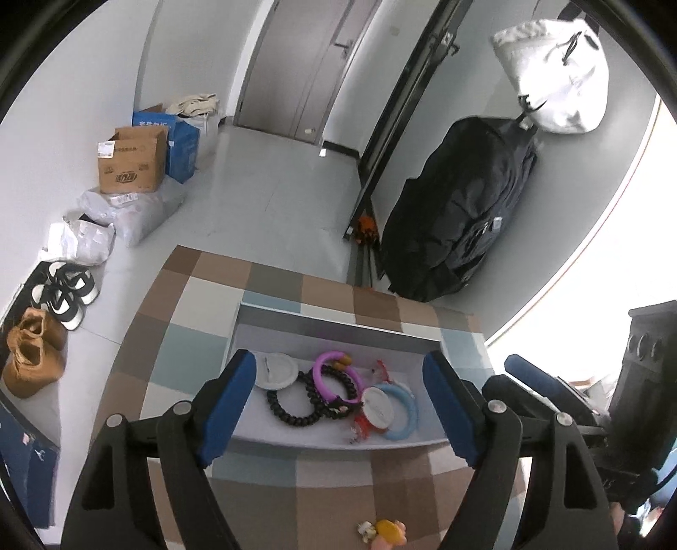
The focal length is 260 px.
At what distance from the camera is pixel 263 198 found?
1.20 meters

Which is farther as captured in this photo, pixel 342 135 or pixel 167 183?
pixel 342 135

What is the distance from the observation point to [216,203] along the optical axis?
3.430 ft

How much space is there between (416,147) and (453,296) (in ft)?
2.45

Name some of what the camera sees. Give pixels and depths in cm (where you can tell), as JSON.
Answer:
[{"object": "light blue ring", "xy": [402, 413]}, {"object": "grey open box", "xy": [338, 330], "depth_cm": 20.4}, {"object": "small yellow trinket", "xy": [387, 531]}, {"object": "black bag", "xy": [461, 211], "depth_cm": 41.9}, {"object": "purple ring", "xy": [336, 377]}]

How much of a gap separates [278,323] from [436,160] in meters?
0.50

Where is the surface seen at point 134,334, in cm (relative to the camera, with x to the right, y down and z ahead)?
(-18.1, 4.1, 17.8)

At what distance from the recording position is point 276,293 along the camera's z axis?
27.9 cm

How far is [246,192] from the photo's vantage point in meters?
1.19

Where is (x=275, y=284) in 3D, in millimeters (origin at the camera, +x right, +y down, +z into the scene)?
(-70, -5, 288)

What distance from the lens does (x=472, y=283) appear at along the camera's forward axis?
527 mm

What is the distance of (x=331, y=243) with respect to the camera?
1129 mm

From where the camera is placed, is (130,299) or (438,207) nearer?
(438,207)

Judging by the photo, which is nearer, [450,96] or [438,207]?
[438,207]

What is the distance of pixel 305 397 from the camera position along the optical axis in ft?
0.68

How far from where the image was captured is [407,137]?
1.08 meters

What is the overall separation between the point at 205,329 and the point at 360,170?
6.692 ft

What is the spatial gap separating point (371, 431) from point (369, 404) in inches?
1.06
